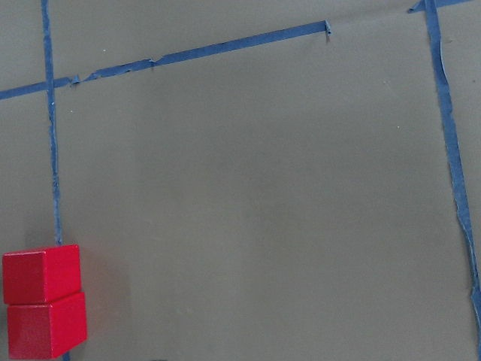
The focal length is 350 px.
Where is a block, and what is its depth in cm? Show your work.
Pixel: (42, 274)
Edges: (39, 248), (44, 302)
Size in the image = √((44 − 39)² + (302 − 248)²) = 54 px
True size ≈ 5.0 cm
Distance from the camera = focal length × true size ÷ size in the image = 350 × 5.0 ÷ 54 = 32.4 cm
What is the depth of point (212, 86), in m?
0.35
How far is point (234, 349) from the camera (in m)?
0.33
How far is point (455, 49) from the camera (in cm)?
30.5
